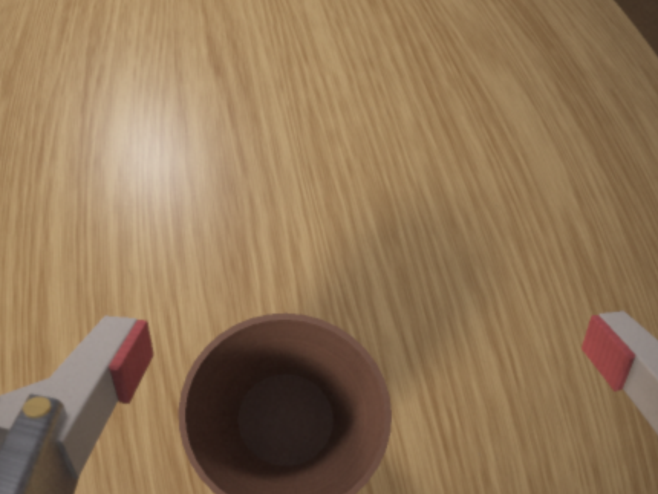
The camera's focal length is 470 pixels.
The surface at <260, 97> and the cup @ <285, 416> sit about 9.9 inches from each other.
Of the surface at <628, 69> and the cup @ <285, 416>, the one farther from the camera is the surface at <628, 69>.
A string stretched from the surface at <31, 208> to the surface at <557, 295> would measure 16.2 inches.
